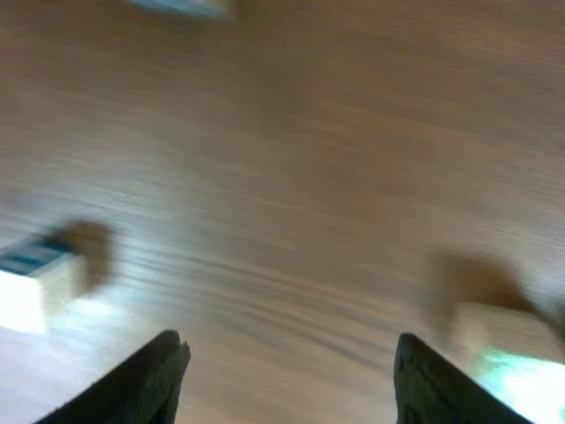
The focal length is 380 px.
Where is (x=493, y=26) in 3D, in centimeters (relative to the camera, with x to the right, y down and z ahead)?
(7.1, -6.2, 12.6)

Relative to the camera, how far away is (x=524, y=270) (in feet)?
0.477

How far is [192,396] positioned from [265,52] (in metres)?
0.180

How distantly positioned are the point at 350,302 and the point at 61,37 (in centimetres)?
17.3

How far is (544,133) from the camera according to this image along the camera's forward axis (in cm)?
13.1

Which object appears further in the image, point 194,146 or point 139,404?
point 194,146

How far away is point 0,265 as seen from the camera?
0.180 meters

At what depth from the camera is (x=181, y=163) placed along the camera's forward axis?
171mm

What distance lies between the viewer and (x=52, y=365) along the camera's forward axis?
233mm

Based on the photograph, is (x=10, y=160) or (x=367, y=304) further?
(x=10, y=160)

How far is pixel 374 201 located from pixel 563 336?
0.299ft

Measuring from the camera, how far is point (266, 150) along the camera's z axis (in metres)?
0.159

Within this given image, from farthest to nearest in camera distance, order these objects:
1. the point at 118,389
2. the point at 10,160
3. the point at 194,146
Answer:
the point at 10,160 → the point at 194,146 → the point at 118,389

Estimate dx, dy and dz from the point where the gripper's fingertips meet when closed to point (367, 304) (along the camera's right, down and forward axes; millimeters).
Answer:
(37, 6, 72)

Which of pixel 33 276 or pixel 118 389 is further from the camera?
pixel 33 276

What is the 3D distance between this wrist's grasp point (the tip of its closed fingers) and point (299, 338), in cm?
9.0

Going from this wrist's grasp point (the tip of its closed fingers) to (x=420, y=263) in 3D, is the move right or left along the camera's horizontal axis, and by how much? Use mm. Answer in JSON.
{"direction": "right", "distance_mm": 56}

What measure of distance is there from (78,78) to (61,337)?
0.148 metres

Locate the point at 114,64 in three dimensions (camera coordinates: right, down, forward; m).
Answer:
(-0.073, -0.064, 0.165)

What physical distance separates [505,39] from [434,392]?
0.117 meters

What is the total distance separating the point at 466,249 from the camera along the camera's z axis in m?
0.149

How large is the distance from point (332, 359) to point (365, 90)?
12.1 cm

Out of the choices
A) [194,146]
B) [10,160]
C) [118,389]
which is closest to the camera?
[118,389]

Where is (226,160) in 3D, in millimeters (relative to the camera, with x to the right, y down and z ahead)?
(-24, -22, 165)

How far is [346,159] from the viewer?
151 mm

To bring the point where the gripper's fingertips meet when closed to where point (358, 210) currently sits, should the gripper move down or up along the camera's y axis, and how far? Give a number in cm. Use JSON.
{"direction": "up", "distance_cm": 3.5}

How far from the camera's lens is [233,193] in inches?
6.62
